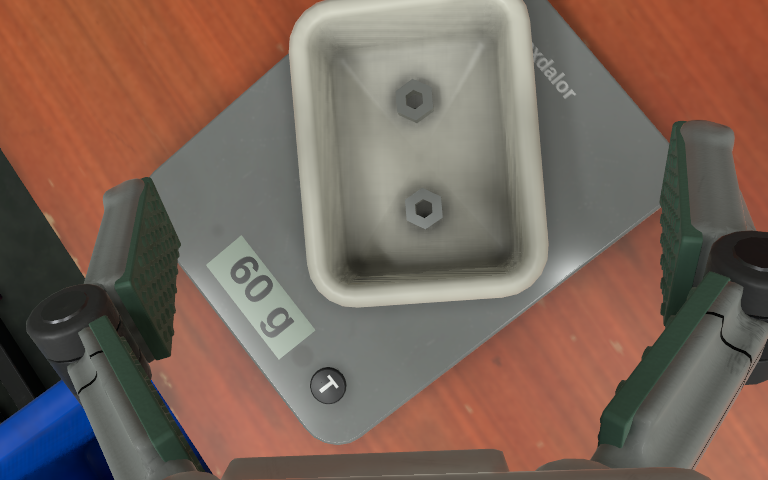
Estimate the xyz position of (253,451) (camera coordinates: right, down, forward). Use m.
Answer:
(-0.070, 0.113, 0.301)

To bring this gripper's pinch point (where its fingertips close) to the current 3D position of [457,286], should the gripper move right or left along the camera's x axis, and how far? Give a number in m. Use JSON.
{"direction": "right", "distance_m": 0.025}

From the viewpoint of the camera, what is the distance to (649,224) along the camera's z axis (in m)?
0.274

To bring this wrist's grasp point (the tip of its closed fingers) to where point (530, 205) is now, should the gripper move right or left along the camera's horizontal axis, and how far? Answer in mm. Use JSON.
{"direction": "right", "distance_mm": 53}

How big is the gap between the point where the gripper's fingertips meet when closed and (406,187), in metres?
0.110

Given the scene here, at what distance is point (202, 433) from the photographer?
1.000 ft

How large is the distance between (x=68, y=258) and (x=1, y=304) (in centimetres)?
17.6

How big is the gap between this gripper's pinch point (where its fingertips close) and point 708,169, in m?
0.074

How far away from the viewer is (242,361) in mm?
301

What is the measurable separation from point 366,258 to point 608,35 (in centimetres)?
16.0

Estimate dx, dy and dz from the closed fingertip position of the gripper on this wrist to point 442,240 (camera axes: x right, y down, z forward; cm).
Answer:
(2.2, 1.5, 10.7)

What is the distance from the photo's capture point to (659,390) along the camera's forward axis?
80mm

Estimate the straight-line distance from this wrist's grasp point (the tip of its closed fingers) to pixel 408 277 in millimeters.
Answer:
93

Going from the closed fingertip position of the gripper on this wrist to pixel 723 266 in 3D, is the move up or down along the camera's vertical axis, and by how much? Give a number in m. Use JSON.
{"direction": "down", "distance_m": 0.019}

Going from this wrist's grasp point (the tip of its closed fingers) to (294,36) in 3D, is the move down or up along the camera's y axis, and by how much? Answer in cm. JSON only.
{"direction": "up", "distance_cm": 7.0}

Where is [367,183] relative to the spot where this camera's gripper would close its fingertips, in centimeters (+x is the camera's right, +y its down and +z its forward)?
(-1.3, -1.2, 11.1)

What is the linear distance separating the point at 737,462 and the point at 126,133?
35.3cm

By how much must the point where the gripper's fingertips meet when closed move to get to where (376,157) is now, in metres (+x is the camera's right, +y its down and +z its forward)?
(-0.009, -0.025, 0.111)

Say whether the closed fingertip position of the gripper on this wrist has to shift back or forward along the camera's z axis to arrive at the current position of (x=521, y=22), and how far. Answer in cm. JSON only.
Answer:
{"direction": "forward", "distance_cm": 6.6}

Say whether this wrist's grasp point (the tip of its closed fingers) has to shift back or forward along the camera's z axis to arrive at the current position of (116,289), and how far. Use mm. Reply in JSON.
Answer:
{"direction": "back", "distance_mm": 38}
